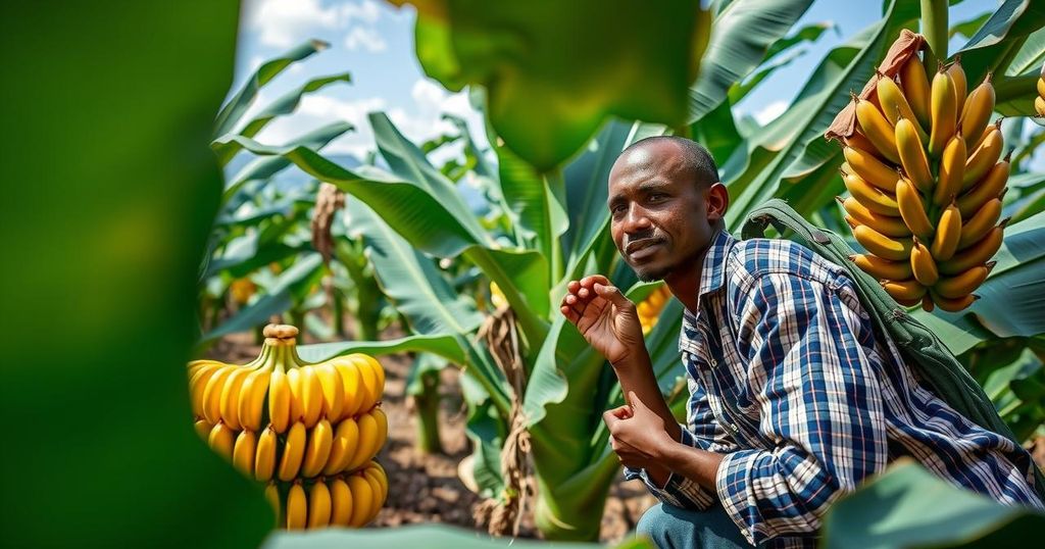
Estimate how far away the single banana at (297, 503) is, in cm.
118.8
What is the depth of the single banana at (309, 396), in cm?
116.8
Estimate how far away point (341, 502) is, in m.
1.226
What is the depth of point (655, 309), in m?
2.061
